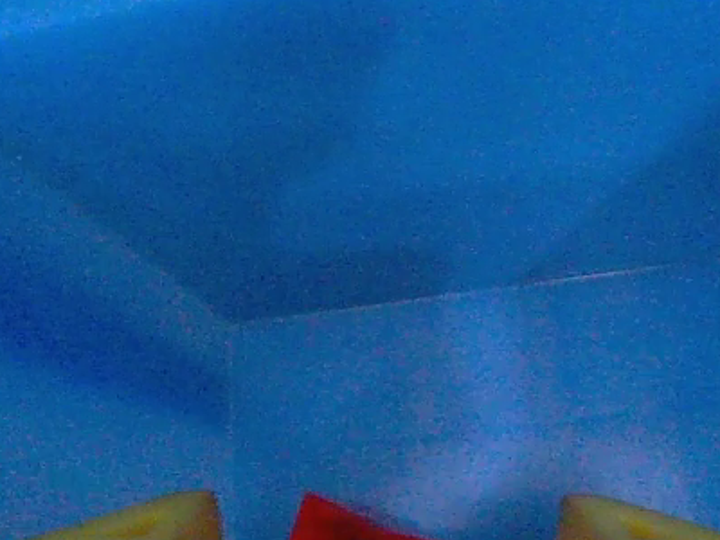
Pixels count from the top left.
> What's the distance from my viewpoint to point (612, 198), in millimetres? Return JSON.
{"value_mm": 128}
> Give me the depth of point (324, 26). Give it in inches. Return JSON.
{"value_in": 3.3}
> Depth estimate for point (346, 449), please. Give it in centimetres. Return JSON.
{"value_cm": 16.5}
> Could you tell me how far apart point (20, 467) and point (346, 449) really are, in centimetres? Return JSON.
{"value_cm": 8.2}
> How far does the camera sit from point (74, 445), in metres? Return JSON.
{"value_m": 0.110}
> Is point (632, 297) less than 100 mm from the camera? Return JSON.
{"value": false}
